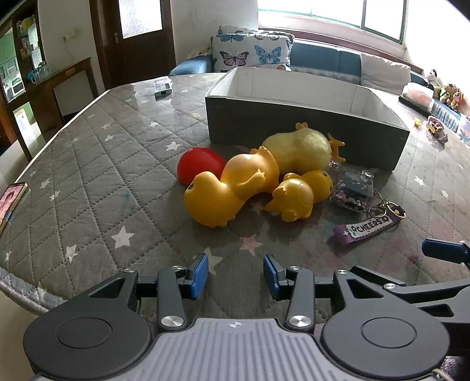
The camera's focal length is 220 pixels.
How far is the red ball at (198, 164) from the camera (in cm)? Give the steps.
True size ≈ 5.4 cm
Edges: (177, 169), (224, 159)
Size in pixels = √((224 − 177)² + (169 − 159)²) = 48 px
Depth = focal length × true size ÷ size in pixels = 220 × 5.4 ÷ 48 = 24.8 cm
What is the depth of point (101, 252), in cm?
18.4
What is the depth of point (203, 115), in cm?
36.8
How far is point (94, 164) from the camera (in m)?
0.283
